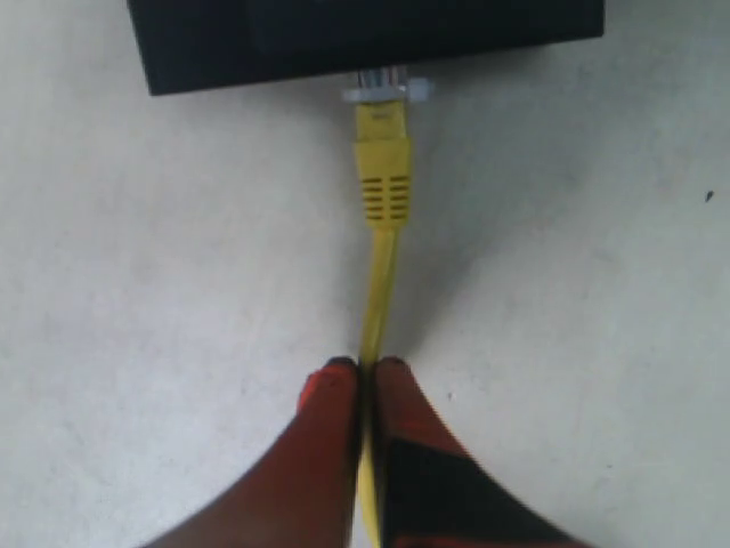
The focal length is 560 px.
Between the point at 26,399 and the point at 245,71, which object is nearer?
the point at 245,71

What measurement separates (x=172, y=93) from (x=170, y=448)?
88mm

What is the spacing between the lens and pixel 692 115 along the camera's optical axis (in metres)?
0.129

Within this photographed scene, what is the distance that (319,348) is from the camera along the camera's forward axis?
13.6 cm

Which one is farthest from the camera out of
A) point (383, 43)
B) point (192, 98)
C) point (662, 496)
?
point (662, 496)

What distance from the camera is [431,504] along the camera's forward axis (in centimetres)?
6.7

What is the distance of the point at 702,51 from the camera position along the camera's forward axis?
0.126m

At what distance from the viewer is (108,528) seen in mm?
144

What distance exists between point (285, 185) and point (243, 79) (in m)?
0.035

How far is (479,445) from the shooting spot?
0.143m

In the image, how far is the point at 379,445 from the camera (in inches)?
3.57

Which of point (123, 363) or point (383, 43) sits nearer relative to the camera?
point (383, 43)

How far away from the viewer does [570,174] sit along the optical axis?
5.13 inches

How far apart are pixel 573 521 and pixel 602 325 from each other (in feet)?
0.175

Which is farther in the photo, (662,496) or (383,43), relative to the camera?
(662,496)

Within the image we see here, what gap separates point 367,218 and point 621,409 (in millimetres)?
84

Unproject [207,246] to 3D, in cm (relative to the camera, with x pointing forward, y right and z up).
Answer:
(13.0, -3.6, 0.1)

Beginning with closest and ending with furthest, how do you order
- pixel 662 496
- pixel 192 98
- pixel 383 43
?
pixel 383 43
pixel 192 98
pixel 662 496

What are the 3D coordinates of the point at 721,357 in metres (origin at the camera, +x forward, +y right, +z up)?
(0.140, 0.089, -0.027)

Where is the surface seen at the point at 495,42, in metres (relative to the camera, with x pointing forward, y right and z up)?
(0.094, 0.022, 0.034)

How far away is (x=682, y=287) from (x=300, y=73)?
0.104 m

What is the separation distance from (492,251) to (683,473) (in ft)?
0.257

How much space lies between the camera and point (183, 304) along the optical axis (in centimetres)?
13.3
